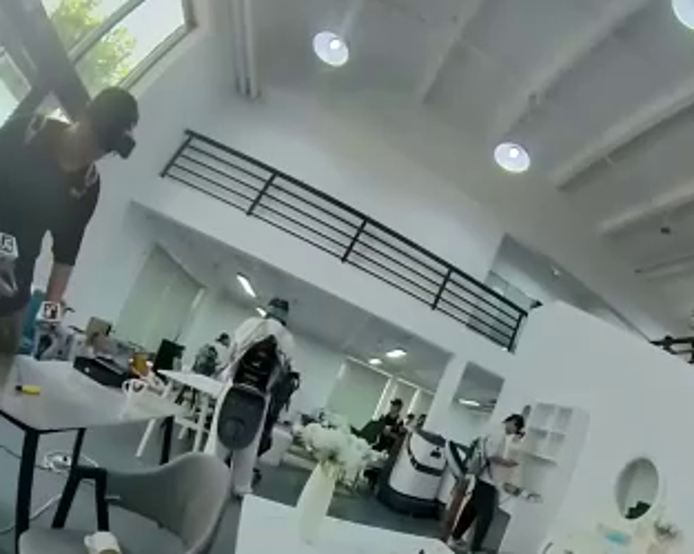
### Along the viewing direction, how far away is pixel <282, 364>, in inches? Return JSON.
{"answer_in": 79.2}

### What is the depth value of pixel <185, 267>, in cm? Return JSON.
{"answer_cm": 551.0}

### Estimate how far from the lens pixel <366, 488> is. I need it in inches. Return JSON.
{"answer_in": 118.6}

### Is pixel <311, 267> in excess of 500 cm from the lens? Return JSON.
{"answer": false}

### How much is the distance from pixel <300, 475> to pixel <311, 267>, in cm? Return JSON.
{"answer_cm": 206.1}

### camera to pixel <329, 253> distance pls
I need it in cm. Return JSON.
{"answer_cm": 375.5}

